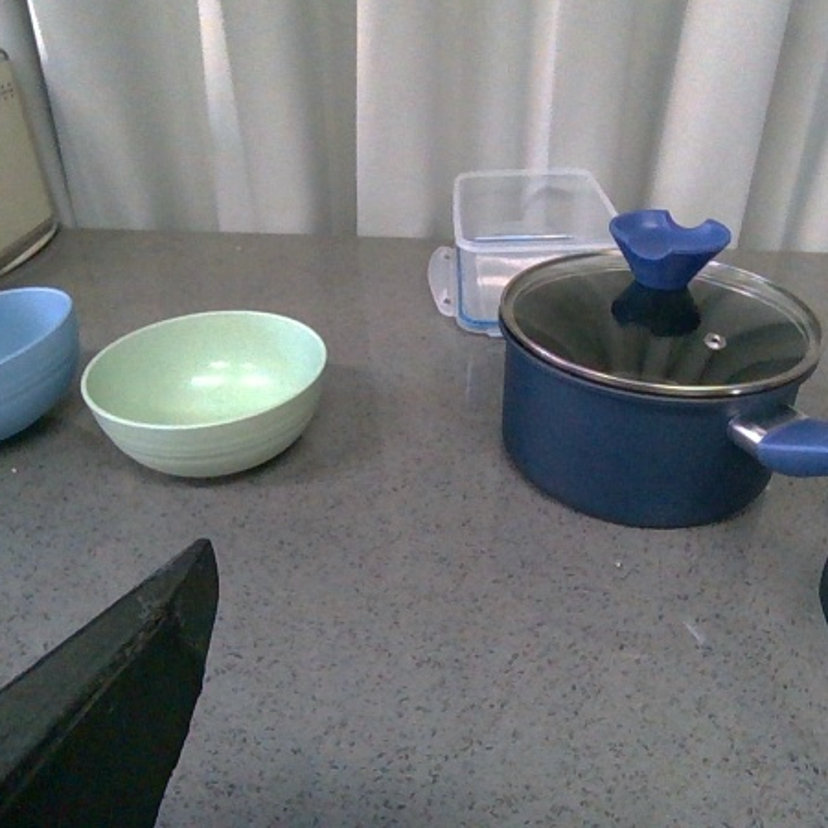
- left or right the green bowl at pixel 201,394: Left.
- end effector to the blue bowl at pixel 6,381 axial: 0.270m.
- axial distance tip to the green bowl at pixel 201,394: 0.332m.
- left or right the blue bowl at pixel 6,381: Left.
